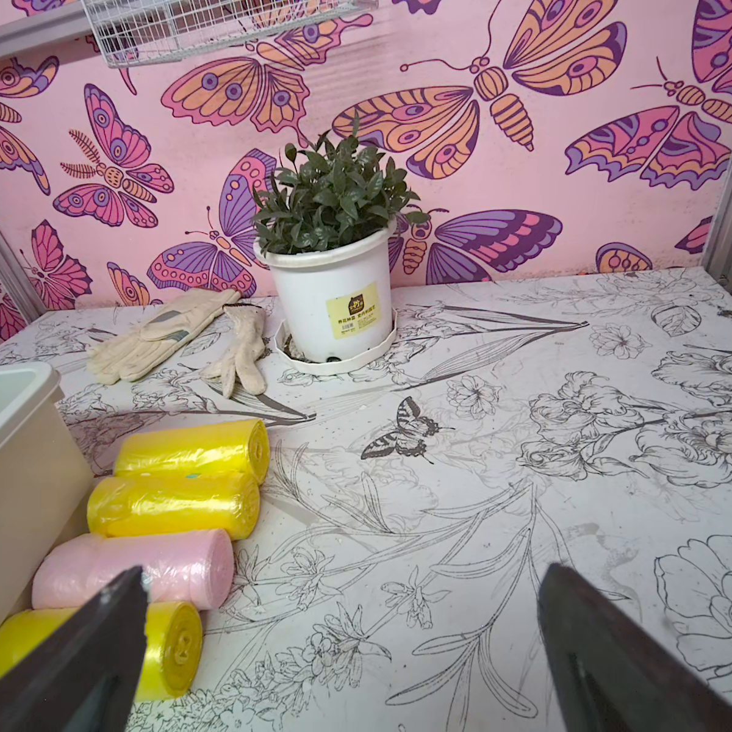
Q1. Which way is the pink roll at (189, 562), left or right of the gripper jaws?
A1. left

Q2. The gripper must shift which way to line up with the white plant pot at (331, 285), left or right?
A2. left

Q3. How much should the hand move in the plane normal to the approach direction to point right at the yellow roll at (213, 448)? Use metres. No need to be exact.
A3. left 0.12 m, down 0.14 m

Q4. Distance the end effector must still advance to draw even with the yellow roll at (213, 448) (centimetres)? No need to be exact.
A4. 23 cm

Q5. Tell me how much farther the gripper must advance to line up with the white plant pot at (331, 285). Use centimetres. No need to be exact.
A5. 37 cm

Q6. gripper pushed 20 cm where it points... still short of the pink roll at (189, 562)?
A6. no

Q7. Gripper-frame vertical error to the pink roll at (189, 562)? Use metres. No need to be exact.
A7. down 0.15 m

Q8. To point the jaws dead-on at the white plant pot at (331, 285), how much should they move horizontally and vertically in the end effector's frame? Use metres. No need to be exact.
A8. left 0.02 m, down 0.04 m

